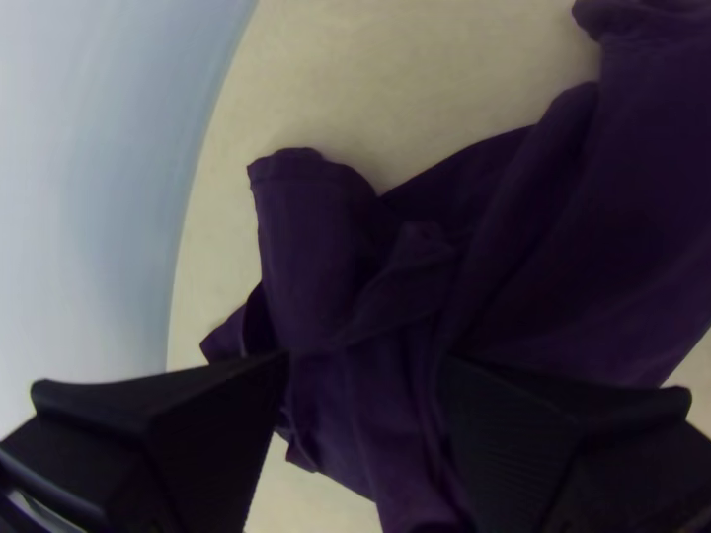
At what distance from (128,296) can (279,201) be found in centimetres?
34.2

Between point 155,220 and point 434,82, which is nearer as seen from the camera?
point 434,82

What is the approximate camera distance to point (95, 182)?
0.285 meters

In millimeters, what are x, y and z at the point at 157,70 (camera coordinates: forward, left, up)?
(286, 221, 219)

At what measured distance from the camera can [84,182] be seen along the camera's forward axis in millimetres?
274

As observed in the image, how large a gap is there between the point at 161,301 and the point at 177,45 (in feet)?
1.127

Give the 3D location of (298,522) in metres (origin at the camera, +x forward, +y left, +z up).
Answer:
(0.260, 0.056, -0.249)

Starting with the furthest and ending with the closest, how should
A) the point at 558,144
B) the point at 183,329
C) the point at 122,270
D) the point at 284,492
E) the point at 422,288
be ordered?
the point at 122,270
the point at 183,329
the point at 284,492
the point at 422,288
the point at 558,144

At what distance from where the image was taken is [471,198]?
0.517 ft

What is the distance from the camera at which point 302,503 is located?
0.829 ft

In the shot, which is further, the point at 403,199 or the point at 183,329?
the point at 183,329

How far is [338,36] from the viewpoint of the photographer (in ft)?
0.642

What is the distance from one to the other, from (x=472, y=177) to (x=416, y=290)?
0.211 feet

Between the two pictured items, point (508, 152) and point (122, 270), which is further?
point (122, 270)

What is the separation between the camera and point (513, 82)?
0.495ft

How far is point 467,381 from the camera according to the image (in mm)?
81

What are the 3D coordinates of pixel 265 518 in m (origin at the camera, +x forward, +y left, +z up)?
(0.284, 0.099, -0.271)

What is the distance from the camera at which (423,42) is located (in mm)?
171

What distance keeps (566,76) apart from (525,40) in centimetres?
3.1

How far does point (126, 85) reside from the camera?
26.5 centimetres

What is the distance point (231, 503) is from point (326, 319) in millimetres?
103

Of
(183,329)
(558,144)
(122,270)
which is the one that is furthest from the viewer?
(122,270)

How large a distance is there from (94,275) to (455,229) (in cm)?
40.4
